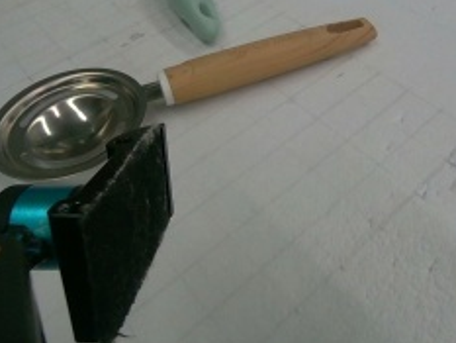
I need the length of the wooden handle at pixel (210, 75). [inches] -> Best guess, 4.6 inches.
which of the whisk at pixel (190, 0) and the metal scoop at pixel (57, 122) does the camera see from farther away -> My answer is the whisk.
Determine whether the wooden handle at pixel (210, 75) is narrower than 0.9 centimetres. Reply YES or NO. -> NO.
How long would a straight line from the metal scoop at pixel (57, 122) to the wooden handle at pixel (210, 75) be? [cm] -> About 7.8 centimetres apart.
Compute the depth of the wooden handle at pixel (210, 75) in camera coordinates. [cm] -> Estimated at 20.9 centimetres.
